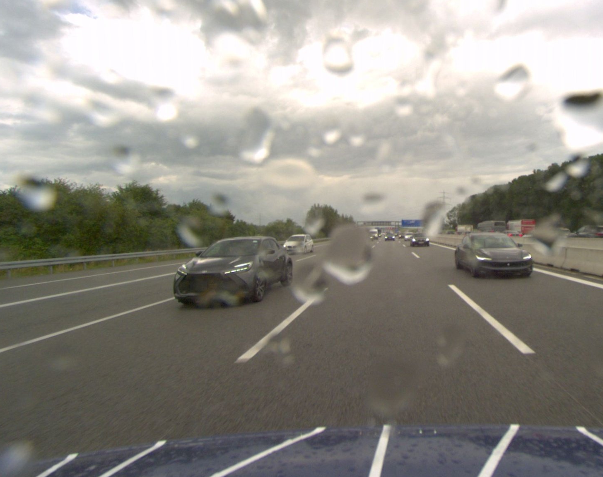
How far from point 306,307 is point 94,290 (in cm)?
884

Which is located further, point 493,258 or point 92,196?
point 92,196

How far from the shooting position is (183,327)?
7823 millimetres

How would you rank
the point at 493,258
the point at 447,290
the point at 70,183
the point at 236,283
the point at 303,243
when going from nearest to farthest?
the point at 236,283
the point at 447,290
the point at 493,258
the point at 303,243
the point at 70,183

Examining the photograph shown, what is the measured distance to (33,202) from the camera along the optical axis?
38.5 m

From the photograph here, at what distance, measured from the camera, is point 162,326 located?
8.00 meters

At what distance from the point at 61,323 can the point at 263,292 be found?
4007 millimetres

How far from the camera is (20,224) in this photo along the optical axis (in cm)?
3569

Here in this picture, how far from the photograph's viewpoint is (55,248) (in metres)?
36.0

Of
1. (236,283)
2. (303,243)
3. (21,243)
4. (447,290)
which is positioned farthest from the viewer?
(21,243)

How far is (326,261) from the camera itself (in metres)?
22.1

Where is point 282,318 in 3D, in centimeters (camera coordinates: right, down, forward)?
(-26, 160, 790)

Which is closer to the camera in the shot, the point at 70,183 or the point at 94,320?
the point at 94,320

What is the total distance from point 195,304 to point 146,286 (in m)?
6.86

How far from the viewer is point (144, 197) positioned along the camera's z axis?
180 ft

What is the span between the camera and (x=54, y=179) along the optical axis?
4114cm

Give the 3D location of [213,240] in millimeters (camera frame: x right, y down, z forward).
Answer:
(-12399, 418, 63036)

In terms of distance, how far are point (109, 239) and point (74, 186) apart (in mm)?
6000

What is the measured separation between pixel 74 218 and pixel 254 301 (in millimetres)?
32829

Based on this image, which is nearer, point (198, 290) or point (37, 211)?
point (198, 290)

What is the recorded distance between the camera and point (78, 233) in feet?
120

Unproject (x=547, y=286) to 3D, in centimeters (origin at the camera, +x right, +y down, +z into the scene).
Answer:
(693, 137, 933)

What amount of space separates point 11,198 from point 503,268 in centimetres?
4089
